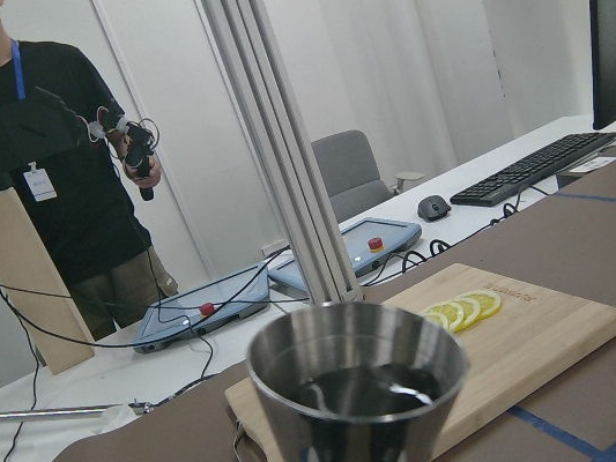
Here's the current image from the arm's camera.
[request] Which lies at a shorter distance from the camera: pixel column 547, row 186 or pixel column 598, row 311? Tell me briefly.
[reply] The closer one is pixel column 598, row 311.
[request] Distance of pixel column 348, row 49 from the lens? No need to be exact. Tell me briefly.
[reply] Roughly 9 ft.
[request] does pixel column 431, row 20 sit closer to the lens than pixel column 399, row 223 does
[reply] No
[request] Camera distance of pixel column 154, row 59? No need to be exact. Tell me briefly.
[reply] Approximately 8 ft.
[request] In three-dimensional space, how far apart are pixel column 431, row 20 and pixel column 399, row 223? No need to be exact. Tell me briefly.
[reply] 6 ft or so.
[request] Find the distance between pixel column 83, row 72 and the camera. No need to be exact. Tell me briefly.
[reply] It's 5 ft away.
